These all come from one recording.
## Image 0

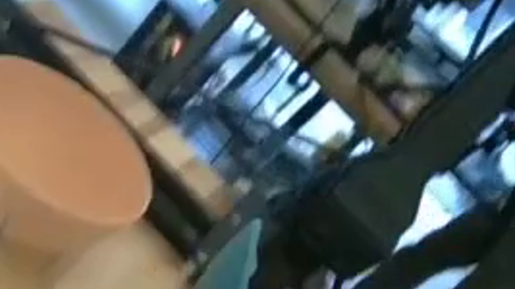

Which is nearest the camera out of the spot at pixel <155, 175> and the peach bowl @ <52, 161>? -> The peach bowl @ <52, 161>
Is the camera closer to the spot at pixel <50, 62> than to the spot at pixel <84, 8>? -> Yes
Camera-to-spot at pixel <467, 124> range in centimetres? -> About 52.1 centimetres
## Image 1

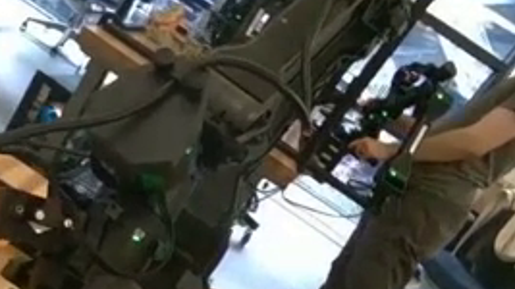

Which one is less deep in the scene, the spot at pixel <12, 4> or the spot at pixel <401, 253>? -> The spot at pixel <401, 253>
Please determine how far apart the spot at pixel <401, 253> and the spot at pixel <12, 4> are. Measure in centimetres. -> About 358.5 centimetres
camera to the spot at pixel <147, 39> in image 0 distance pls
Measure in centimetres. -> About 242.0 centimetres
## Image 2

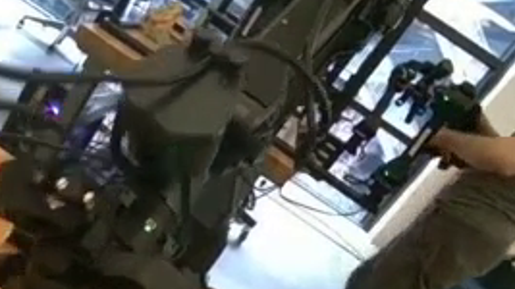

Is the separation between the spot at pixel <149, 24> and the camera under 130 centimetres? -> No
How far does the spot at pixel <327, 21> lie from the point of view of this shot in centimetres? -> About 54.3 centimetres
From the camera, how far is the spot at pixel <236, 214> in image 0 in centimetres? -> About 63.1 centimetres
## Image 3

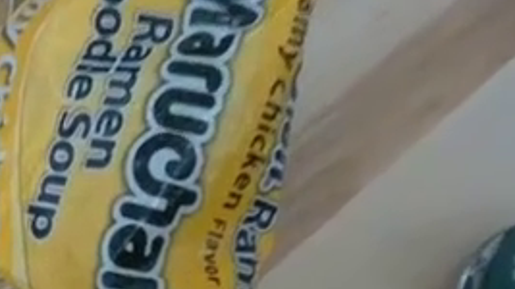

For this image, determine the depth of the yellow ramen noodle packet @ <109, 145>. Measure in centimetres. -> About 12.5 centimetres
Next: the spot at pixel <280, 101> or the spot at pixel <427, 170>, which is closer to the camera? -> The spot at pixel <280, 101>
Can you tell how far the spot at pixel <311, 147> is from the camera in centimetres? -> About 21.0 centimetres
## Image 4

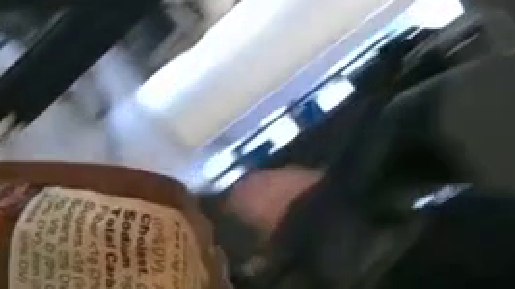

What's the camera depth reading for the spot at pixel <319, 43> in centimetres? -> About 446.1 centimetres
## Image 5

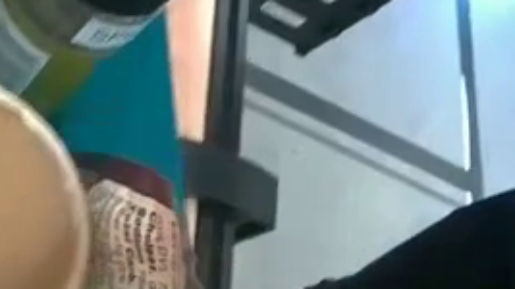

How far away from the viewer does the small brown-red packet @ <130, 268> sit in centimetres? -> About 10.9 centimetres
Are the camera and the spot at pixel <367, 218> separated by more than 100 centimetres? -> Yes
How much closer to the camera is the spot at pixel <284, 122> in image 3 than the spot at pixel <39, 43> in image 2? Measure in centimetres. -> 421.0 centimetres
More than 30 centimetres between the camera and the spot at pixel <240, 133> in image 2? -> Yes
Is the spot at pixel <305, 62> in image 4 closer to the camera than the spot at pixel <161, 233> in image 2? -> No
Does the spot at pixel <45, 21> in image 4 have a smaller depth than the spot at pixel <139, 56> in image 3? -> No
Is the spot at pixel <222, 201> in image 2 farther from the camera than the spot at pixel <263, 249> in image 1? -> No
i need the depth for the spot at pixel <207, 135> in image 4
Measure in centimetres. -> About 458.6 centimetres
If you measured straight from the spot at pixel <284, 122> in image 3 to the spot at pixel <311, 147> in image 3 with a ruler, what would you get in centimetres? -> About 7.7 centimetres
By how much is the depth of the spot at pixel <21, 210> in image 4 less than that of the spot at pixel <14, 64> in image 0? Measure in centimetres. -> 31.4 centimetres
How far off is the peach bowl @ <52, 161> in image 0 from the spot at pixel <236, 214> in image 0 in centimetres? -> About 22.3 centimetres
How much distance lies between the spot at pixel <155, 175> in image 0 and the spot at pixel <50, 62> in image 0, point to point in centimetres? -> About 15.6 centimetres
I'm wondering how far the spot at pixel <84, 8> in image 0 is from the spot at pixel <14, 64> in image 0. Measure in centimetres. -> About 280.6 centimetres
